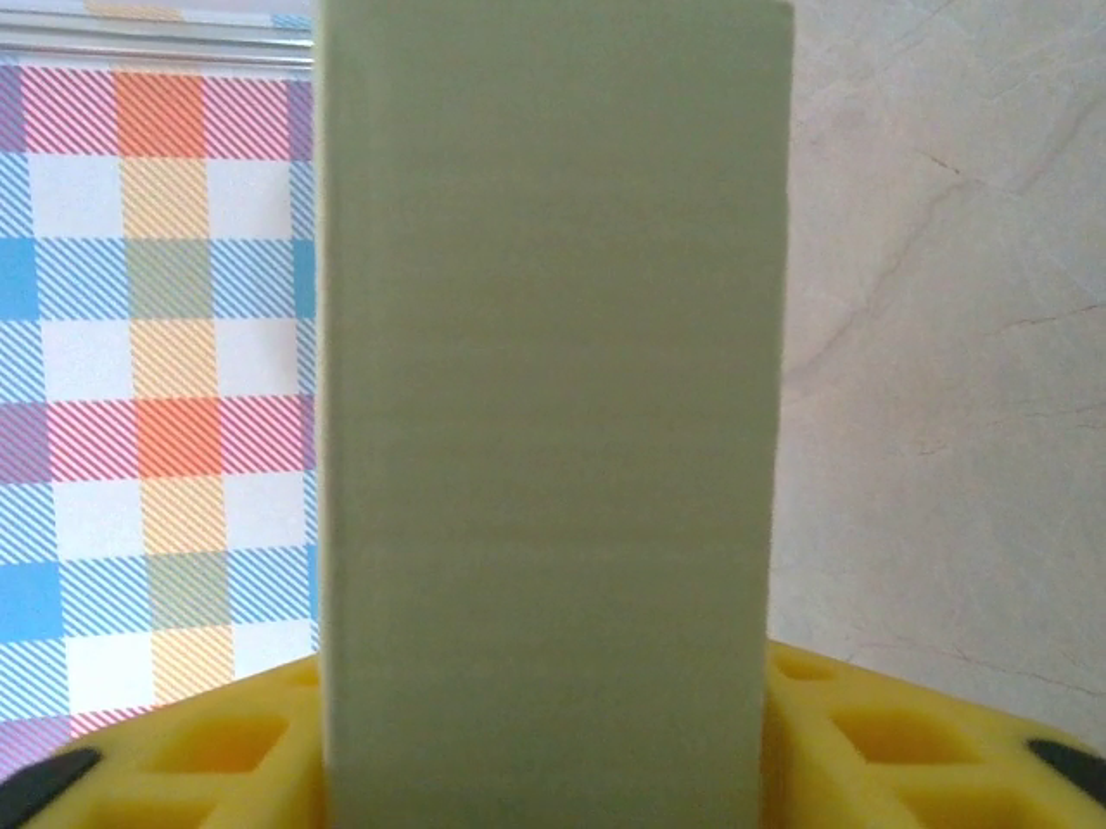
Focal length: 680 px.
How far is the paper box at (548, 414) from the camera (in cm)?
6.4
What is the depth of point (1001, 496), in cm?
24.0
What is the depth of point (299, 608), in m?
0.771
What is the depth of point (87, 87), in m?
0.697
